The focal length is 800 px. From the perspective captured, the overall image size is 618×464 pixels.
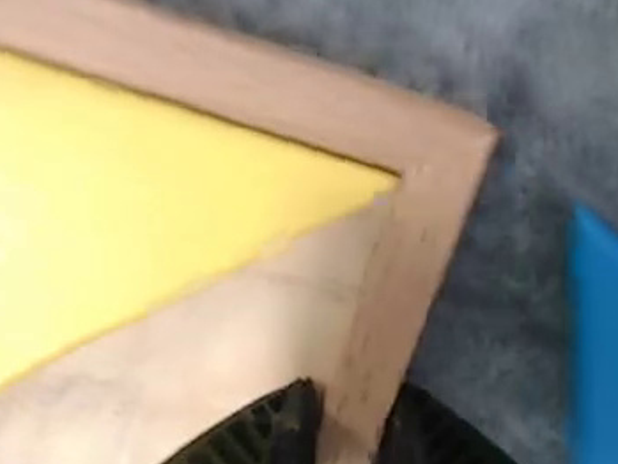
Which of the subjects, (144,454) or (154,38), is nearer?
(154,38)

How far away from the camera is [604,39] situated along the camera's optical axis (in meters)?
0.103

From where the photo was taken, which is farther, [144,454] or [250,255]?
[144,454]

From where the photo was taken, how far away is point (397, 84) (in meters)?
0.108

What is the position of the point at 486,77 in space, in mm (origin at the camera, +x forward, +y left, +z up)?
(106, -23, 21)

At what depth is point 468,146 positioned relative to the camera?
0.101 metres

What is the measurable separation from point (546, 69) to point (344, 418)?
55mm

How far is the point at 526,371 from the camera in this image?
0.392ft

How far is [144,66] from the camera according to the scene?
0.100 meters

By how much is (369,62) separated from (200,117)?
2.3cm

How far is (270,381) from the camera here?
120 millimetres

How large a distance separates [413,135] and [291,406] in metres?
0.041

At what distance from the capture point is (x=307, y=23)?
10.6cm

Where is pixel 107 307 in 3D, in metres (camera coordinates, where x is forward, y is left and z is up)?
(0.112, 0.027, -0.010)

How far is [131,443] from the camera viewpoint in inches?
5.01

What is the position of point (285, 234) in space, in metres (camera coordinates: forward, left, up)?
(0.106, 0.003, 0.000)

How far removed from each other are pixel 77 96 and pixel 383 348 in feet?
0.169

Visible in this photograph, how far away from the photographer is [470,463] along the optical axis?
10.3 cm

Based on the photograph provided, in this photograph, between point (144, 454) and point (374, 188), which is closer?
point (374, 188)

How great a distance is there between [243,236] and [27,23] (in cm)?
3.6
